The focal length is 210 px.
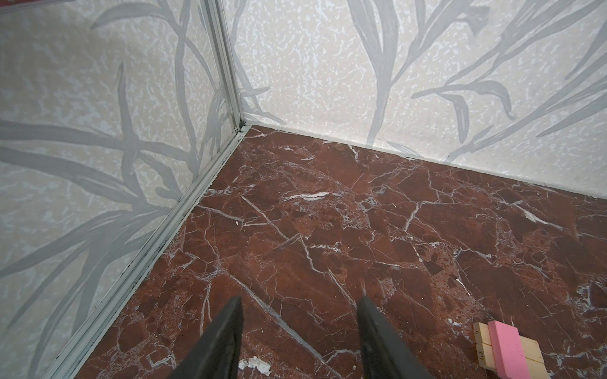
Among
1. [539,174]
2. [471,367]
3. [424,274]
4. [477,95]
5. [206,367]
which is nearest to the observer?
[206,367]

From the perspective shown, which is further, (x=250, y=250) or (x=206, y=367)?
(x=250, y=250)

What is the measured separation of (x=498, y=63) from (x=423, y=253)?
364mm

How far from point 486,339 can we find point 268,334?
30.4 cm

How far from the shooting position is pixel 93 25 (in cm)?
28.2

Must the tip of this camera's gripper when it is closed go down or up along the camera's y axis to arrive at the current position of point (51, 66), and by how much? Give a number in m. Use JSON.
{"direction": "up", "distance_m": 0.187}

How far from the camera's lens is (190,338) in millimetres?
299

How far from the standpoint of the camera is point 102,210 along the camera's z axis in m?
0.344

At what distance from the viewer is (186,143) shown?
1.605 ft

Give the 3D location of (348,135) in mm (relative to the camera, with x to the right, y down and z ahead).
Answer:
(128, -137, 589)

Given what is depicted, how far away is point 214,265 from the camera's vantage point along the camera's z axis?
14.24 inches

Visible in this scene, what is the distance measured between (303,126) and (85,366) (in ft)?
1.917

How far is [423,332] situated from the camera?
0.311 m

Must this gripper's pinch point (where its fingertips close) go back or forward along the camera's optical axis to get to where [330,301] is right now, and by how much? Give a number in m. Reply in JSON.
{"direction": "forward", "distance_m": 0.239}

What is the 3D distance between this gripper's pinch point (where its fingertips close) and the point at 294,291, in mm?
267

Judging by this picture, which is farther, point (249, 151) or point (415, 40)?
point (249, 151)

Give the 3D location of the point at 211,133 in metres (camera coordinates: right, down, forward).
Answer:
(-0.241, -0.137, 0.565)

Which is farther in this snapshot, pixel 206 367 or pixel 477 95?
pixel 477 95

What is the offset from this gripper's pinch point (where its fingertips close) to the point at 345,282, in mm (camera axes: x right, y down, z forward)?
(71, 94, 256)

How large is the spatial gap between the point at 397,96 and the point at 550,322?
1.478 ft

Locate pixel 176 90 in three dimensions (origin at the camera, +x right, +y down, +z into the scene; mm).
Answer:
(-255, -187, 432)

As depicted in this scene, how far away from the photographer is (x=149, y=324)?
1.009 feet

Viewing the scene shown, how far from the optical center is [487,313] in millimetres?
329

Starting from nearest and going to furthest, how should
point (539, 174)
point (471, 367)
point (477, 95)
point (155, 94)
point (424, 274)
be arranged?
point (471, 367) → point (424, 274) → point (155, 94) → point (477, 95) → point (539, 174)

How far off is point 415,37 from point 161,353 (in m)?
0.643

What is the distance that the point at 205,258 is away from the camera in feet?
1.212

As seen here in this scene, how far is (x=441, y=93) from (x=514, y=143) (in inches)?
8.29
